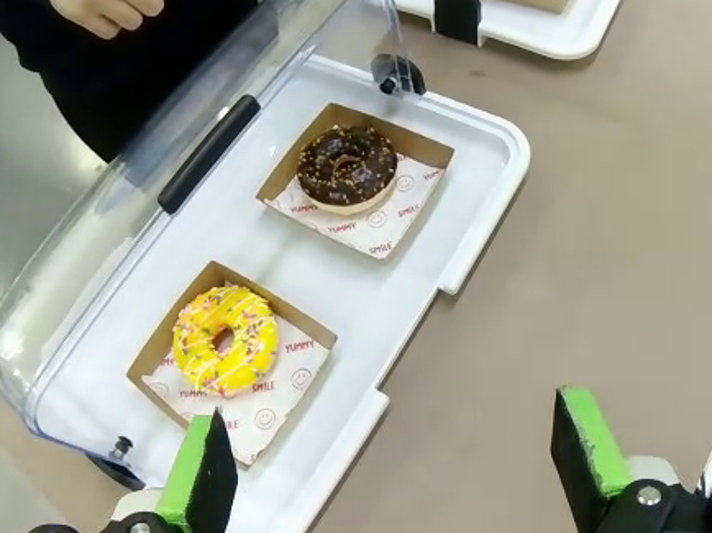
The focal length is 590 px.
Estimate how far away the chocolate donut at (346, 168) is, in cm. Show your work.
Actual size ≈ 8.9 cm
Opposite edges: (297, 169), (394, 169)
Size in pixels = 394 - 297 = 97 px
Depth = focal length × actual size / size in pixels = 590 × 8.9 / 97 = 54.1 cm
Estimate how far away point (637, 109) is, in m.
0.570
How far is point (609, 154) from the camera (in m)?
0.548
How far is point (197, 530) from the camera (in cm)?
10.4
